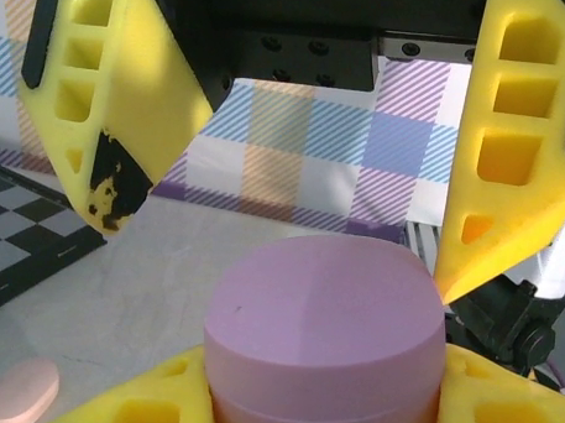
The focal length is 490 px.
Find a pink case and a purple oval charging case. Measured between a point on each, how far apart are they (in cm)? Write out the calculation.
Pink case: pixel (19, 395), depth: about 36.5 cm
Purple oval charging case: pixel (324, 360), depth: about 6.2 cm
Gap across the image: about 26.5 cm
Depth gap = 36.5 - 6.2 = 30.3 cm
Distance = sqrt(gap across the image^2 + depth gap^2) = sqrt(26.5^2 + 30.3^2) = 40.3 cm
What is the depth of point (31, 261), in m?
0.479
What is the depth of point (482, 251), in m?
0.089
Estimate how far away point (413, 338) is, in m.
0.066
